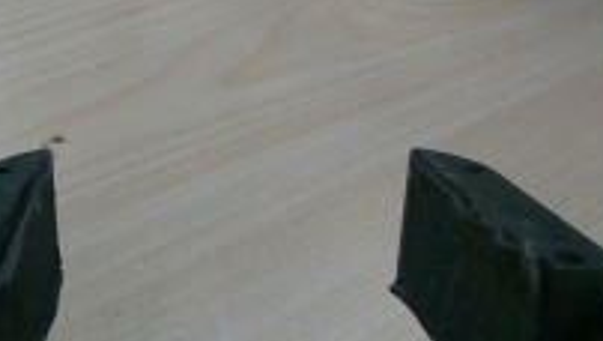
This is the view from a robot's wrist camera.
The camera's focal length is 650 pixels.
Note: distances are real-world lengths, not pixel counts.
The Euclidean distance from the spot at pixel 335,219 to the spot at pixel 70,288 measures 7 cm.
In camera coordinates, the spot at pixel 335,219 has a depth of 17 cm.
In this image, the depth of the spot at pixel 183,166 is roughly 17 cm.
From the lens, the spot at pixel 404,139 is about 20 cm away.
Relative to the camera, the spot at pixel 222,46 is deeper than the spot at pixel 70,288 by 8 cm.
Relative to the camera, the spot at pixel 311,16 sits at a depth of 24 cm.
